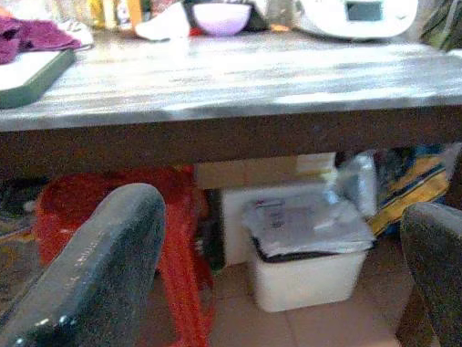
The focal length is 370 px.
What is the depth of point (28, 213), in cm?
92.5
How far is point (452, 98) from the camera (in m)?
0.51
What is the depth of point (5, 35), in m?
0.54
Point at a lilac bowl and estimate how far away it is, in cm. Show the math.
Position in the image: (218, 18)
Opposite edges: (196, 19), (248, 19)
Apparent size = 248 - 196 = 52 px
True size ≈ 12.1 cm
Distance from the camera = focal length * true size / apparent size = 370 * 12.1 / 52 = 86.1 cm
